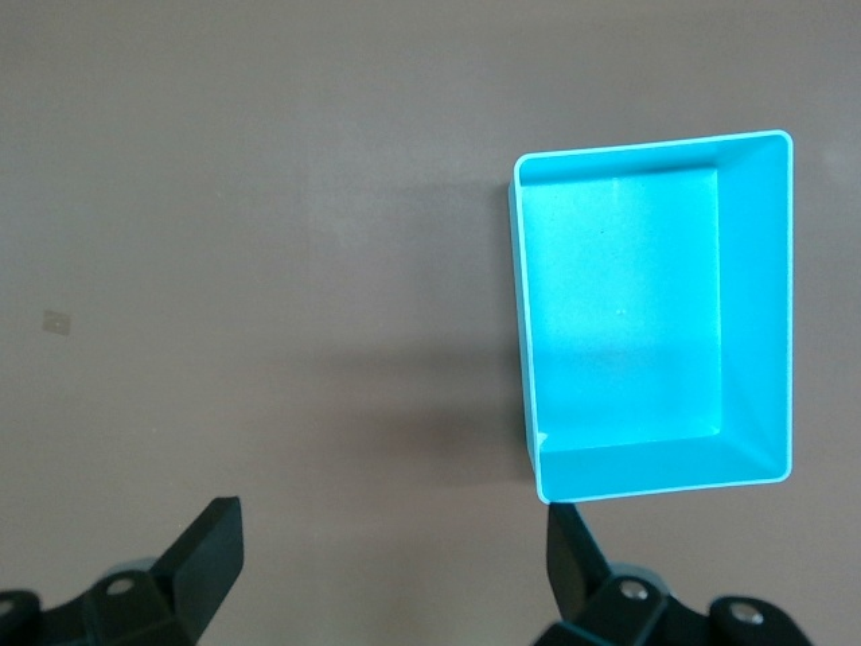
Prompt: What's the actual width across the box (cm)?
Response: about 24.1 centimetres

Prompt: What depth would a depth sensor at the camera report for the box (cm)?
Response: about 50.7 centimetres

